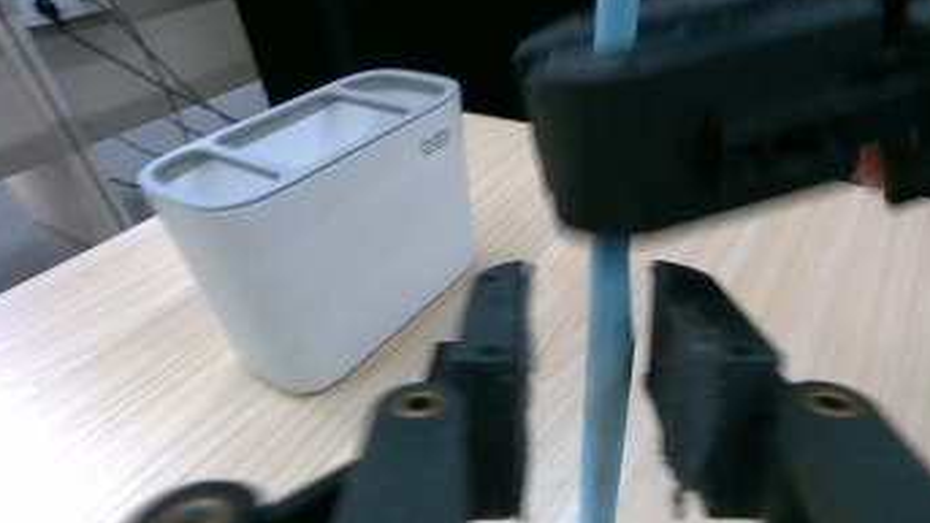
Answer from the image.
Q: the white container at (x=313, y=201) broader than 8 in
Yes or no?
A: no
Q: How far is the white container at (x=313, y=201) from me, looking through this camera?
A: 24 cm
